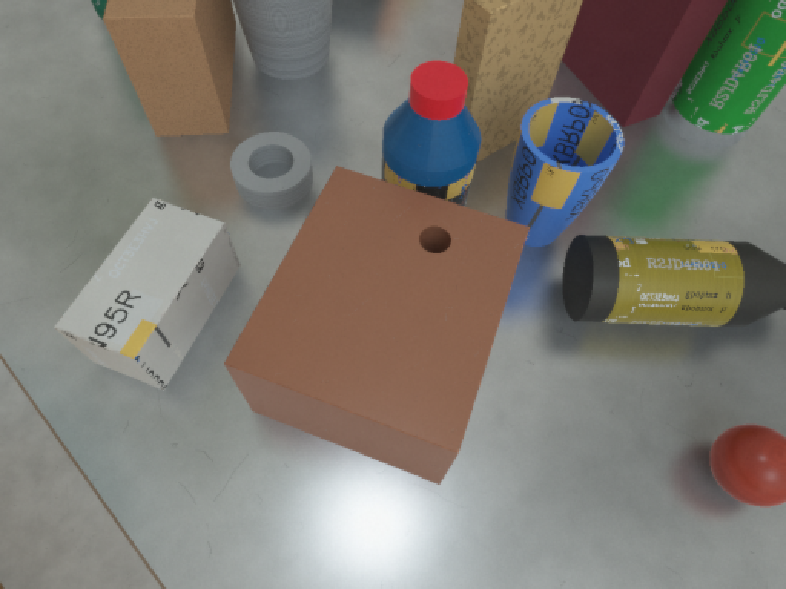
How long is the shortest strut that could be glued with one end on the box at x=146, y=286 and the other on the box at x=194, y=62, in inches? 3.9
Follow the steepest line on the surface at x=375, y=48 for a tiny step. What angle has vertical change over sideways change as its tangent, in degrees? 0
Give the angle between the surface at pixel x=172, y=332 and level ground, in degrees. 90
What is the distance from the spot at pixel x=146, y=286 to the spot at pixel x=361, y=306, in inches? 4.9
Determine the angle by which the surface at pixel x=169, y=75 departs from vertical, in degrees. 0
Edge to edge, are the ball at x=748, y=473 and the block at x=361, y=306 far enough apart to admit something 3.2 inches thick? Yes.
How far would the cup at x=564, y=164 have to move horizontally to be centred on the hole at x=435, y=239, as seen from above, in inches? 4.1
